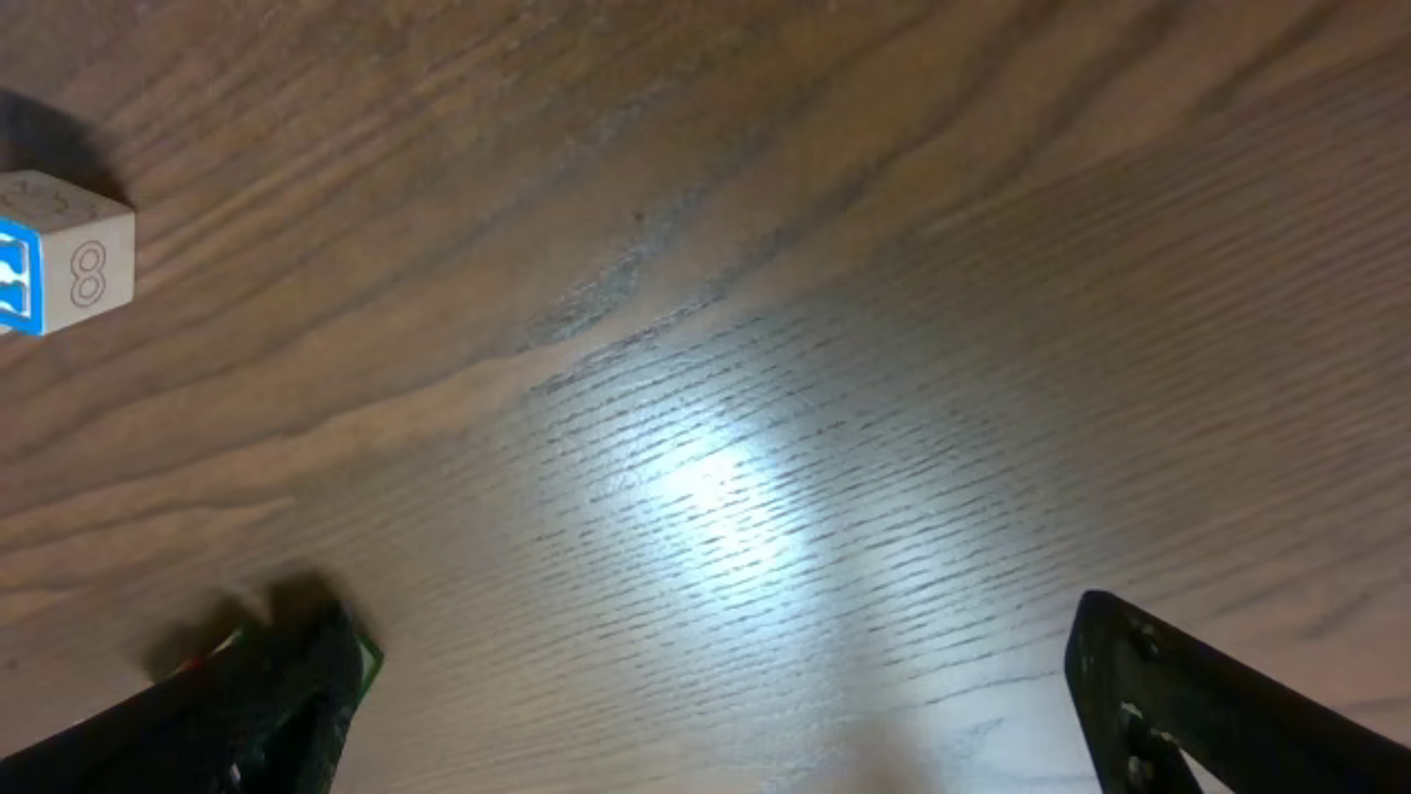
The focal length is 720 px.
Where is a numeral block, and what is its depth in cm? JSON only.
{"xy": [67, 228], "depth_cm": 18.0}
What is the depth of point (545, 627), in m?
0.26
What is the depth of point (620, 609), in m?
0.25
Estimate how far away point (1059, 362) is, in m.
0.20
